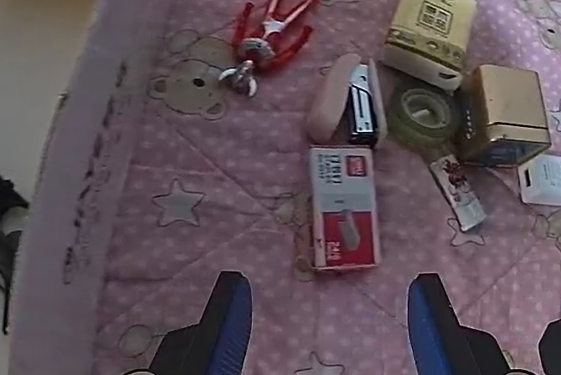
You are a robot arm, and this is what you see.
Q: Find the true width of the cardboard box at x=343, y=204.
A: 37mm
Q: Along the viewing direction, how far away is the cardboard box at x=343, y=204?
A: 286mm
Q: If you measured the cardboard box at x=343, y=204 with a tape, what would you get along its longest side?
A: 69mm
